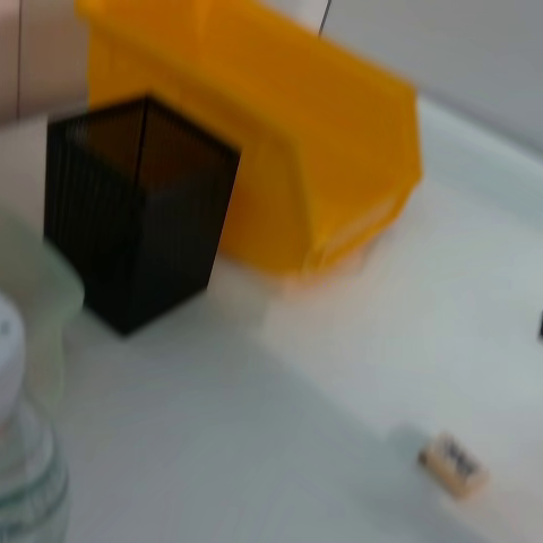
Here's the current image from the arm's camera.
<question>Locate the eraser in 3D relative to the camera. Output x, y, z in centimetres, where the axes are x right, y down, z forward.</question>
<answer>(8.6, 9.9, 35.4)</answer>
